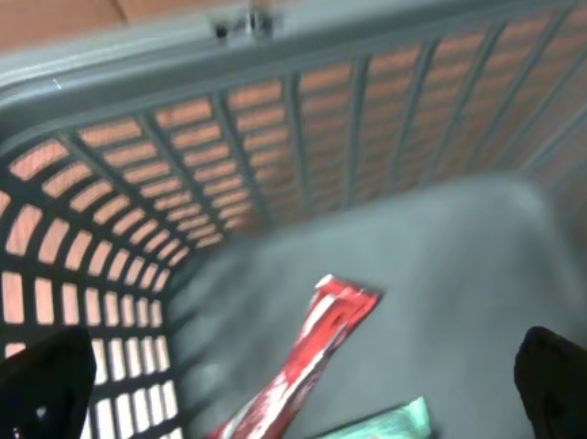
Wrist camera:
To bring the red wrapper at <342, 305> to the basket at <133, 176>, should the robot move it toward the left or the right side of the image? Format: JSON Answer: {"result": "left"}
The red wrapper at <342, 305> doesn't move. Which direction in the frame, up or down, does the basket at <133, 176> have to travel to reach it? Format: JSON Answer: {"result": "down"}
